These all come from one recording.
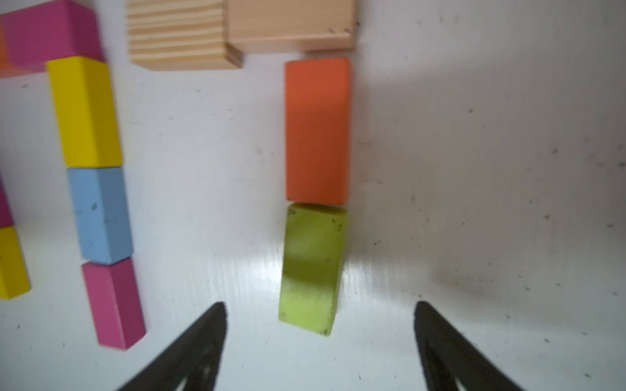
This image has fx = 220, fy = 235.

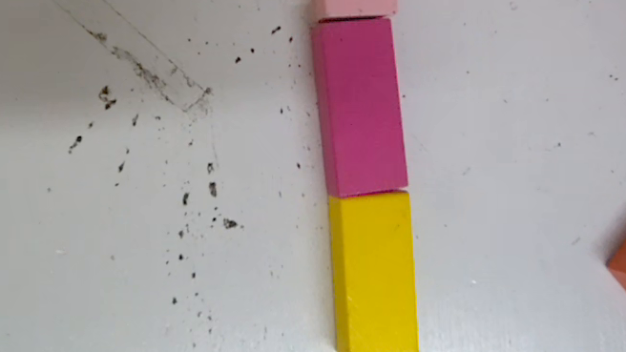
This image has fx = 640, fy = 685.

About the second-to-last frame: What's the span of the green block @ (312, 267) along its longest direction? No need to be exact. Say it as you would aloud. Sixty-four millimetres.
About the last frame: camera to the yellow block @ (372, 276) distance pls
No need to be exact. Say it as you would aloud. Two hundred thirty-six millimetres.
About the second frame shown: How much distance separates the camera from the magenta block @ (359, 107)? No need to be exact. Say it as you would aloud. Two hundred thirty-eight millimetres.
